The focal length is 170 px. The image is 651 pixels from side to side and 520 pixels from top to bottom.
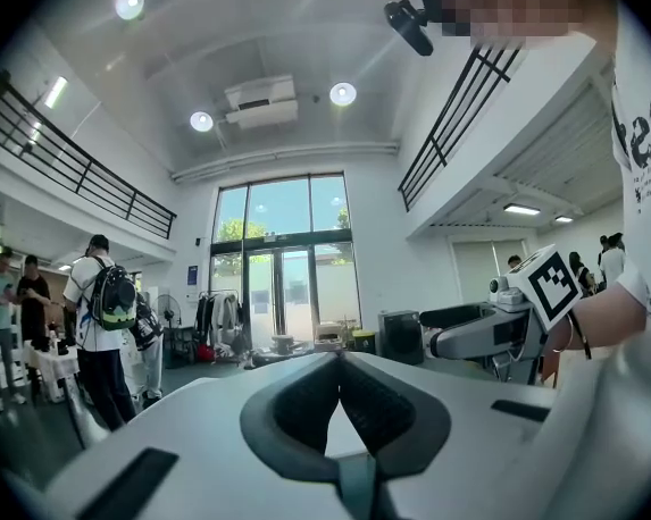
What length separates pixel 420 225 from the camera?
335.9 cm

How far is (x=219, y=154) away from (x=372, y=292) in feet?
19.62

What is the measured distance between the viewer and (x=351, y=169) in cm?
459.0

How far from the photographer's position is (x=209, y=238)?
14.234 feet

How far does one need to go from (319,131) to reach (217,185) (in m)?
3.47

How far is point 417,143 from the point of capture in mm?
3222

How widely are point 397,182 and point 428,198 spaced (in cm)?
182.4

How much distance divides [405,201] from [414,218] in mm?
797

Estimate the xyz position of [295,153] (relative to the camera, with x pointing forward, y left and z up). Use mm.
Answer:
(4390, 846, 2957)

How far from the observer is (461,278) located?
374.5 cm

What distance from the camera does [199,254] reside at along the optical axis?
4078 millimetres

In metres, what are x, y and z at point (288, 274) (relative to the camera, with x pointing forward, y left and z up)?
(4.180, 0.923, -0.345)

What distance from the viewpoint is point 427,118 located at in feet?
8.64

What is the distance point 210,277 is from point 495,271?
8.10 m

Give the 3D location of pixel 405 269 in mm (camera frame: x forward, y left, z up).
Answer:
(3911, -1927, -224)

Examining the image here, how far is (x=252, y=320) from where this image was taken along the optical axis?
394.0cm

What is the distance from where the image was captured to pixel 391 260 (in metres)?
3.98

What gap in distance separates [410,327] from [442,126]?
3.66 m
